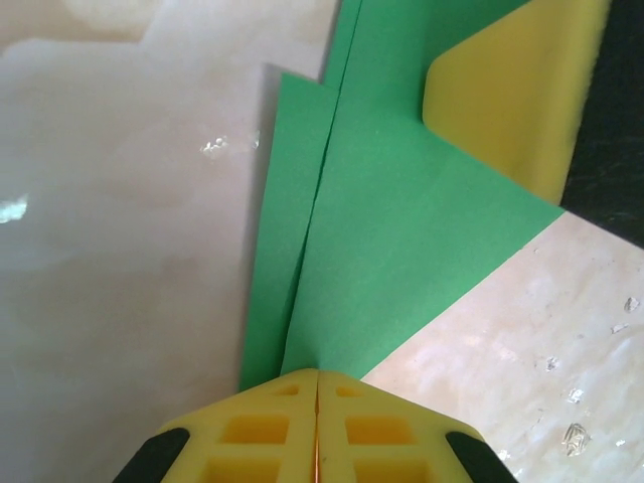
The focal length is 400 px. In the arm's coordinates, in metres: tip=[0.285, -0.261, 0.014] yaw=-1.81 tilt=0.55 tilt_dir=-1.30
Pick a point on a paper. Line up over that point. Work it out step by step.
Paper: at (403, 221)
Going straight down, the gripper lands at: (314, 384)
Error right in the picture ≈ 0.024 m
Error up in the picture ≈ 0.038 m
Picture right, in the arm's axes = (cos(yaw), sin(yaw)) = (cos(-1.81), sin(-1.81)) = (-0.237, -0.972)
Picture up, in the arm's axes = (-sin(yaw), cos(yaw)) = (0.972, -0.237)
Move = error right × picture right + error up × picture up = 0.024 × (-0.237, -0.972) + 0.038 × (0.972, -0.237) = (0.031, -0.032) m
New position = tip + move = (0.285, -0.261) + (0.031, -0.032) = (0.316, -0.293) m
Distance to move = √(0.031² + (-0.032)²) = 0.045 m
Lined up to begin with (within 0.02 m)? 0.045 ≥ 0.02, so no
